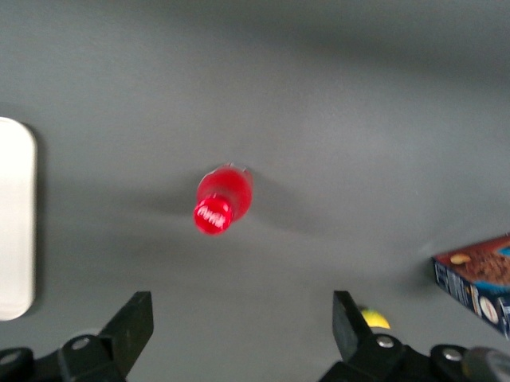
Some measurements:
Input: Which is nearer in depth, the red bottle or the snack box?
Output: Pretty sure it's the red bottle.
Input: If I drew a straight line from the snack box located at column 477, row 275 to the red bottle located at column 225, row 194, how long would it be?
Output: It comes to 314 mm.
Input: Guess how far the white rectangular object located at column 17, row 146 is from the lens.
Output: Close to 381 mm.
